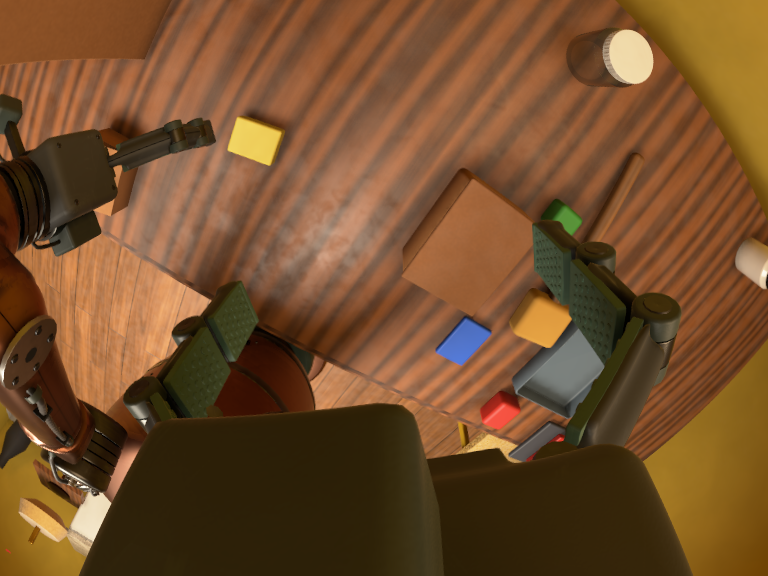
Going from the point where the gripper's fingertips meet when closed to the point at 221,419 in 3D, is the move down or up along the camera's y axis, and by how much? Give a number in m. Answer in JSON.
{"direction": "down", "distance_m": 0.020}

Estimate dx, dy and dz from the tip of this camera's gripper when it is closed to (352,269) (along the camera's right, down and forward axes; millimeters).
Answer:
(-57, -26, 492)

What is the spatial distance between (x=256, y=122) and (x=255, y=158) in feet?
0.189

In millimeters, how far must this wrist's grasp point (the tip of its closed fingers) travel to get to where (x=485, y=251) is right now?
398

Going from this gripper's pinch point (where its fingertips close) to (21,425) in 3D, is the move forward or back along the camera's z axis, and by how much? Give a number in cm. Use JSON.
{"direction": "forward", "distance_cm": 5.5}

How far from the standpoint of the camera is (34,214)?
16.6 cm

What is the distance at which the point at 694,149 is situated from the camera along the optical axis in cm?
51.7

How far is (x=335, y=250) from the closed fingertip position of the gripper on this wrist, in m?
0.486

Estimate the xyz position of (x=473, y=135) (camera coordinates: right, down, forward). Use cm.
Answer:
(14.0, -23.9, 54.5)

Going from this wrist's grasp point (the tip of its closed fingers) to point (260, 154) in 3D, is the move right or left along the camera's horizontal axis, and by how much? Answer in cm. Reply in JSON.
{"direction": "left", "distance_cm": 19.4}

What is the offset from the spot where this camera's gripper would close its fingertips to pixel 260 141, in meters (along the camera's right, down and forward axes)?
(-0.192, -0.221, 0.360)

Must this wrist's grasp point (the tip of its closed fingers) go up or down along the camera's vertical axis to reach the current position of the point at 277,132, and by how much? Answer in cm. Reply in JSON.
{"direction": "up", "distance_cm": 23.1}

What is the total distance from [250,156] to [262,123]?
0.183ft

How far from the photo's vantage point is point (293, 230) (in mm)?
630

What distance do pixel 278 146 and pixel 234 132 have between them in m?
0.076

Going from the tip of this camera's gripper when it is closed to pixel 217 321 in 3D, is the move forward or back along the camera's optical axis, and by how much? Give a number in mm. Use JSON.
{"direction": "back", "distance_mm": 24}

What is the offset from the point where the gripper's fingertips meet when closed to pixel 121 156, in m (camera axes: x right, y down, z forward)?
(-0.204, -0.095, 0.058)

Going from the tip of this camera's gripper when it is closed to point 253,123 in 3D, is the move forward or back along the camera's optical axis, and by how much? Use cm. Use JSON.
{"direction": "forward", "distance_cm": 34.6}

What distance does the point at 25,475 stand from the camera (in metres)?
2.020

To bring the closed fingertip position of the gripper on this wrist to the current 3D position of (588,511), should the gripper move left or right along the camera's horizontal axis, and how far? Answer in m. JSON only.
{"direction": "right", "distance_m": 0.024}
